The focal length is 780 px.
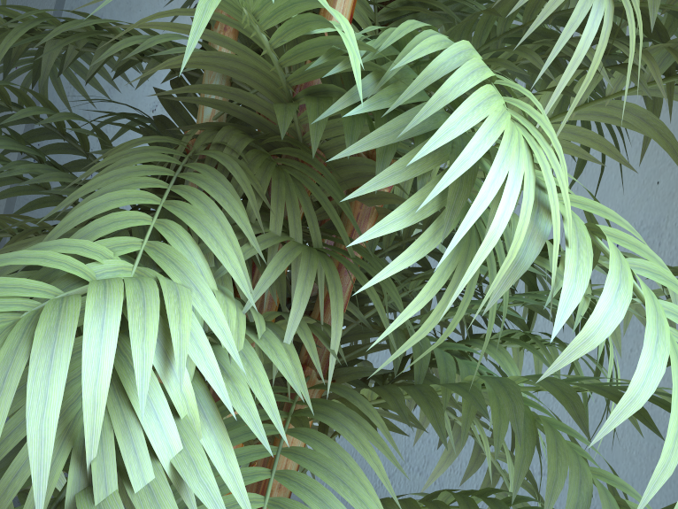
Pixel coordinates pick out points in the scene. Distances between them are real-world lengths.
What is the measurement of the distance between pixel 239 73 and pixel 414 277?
24 cm

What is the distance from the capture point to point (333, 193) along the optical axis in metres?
0.52

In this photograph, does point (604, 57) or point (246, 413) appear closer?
point (246, 413)

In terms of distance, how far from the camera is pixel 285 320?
500 mm

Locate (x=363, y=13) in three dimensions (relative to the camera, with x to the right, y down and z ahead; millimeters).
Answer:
(20, -199, 641)

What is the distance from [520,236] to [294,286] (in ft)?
0.53

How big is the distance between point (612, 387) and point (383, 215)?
0.74ft

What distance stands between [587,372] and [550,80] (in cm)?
103

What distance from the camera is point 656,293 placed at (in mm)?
624

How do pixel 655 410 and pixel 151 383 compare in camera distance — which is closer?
pixel 151 383

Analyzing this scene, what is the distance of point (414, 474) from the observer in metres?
1.66

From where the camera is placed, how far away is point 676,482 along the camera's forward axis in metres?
1.45

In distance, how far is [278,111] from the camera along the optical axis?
1.59 ft

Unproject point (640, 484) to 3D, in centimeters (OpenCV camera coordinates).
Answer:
(57, 43, 148)

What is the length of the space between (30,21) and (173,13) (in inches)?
8.4

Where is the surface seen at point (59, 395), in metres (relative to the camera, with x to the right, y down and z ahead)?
(-0.10, 0.05, 0.29)

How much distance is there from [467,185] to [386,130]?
0.05 meters

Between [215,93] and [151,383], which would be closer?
[151,383]

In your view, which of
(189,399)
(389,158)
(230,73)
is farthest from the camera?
(230,73)

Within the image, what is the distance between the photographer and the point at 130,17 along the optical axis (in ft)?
7.05

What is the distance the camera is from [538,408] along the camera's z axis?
1.81ft

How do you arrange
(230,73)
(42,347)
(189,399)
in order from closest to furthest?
(42,347) < (189,399) < (230,73)

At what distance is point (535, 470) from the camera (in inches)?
61.3
